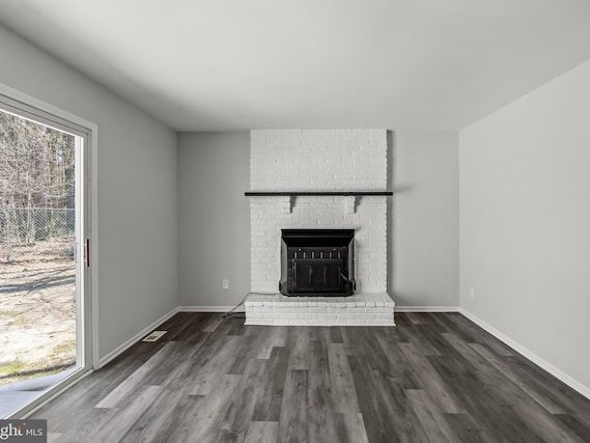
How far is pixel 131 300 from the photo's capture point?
335 centimetres

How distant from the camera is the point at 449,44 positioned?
2.08 m

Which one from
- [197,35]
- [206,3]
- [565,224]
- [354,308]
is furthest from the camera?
[354,308]

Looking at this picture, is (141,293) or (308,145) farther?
(308,145)

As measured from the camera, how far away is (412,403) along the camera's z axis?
2229 mm

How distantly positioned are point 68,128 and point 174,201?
6.28 ft

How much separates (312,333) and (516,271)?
218 centimetres

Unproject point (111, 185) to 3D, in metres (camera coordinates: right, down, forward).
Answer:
(-1.67, -0.33, 3.05)

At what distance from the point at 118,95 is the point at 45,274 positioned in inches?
69.2

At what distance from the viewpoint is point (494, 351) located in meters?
3.06

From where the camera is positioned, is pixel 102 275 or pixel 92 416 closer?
pixel 92 416

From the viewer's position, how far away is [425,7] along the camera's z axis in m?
1.72

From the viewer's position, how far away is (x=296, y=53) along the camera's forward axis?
2.25m

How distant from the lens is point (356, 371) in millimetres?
2697

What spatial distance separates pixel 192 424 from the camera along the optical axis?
2.04 meters

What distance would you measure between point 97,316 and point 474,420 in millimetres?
2954

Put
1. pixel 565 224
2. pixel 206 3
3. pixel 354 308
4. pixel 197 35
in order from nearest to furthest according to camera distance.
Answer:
pixel 206 3
pixel 197 35
pixel 565 224
pixel 354 308

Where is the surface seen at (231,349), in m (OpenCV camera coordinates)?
(-0.61, 1.25, 3.22)

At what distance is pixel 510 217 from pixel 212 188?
3.56 m

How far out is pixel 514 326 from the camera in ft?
10.3

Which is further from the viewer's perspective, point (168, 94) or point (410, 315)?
point (410, 315)

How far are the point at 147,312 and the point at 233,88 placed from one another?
8.42 ft

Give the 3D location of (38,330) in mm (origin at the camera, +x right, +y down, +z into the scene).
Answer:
(-1785, 761, 2349)
